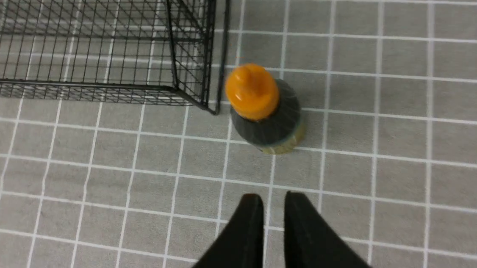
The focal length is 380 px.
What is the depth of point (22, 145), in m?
0.426
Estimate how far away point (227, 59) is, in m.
0.406
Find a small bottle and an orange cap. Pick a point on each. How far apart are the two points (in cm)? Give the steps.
Small bottle: at (265, 106), depth ≈ 23.3 cm
Orange cap: at (252, 92), depth ≈ 22.5 cm
Difference in the image plane ≈ 1.1 cm
Depth difference = 23.3 − 22.5 = 0.8 cm
Straight-line distance = √(difference in the image plane² + depth difference²) = √(1.1² + 0.8²) = 1.4 cm
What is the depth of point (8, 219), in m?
0.415
